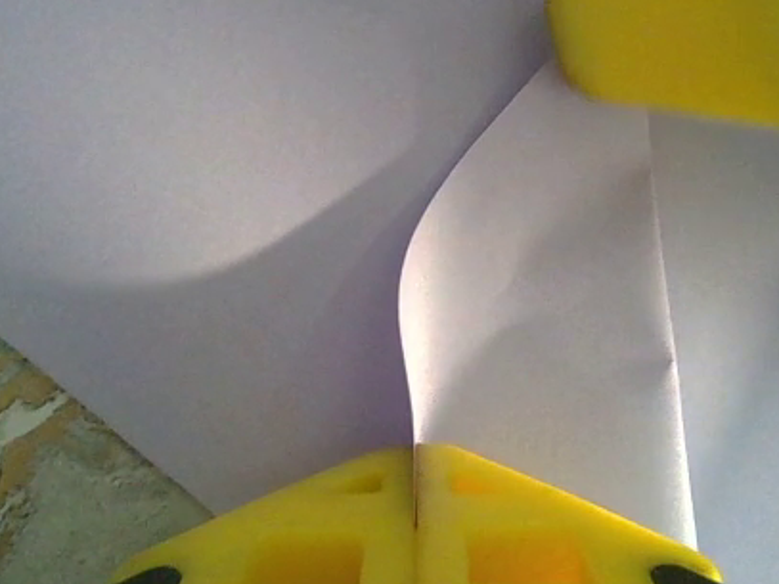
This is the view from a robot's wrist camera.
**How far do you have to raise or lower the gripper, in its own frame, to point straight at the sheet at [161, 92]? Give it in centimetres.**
Up: 4.5cm

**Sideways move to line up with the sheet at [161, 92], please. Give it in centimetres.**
Left: 3.0cm

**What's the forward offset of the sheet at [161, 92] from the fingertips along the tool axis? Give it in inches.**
Approx. 0.7in

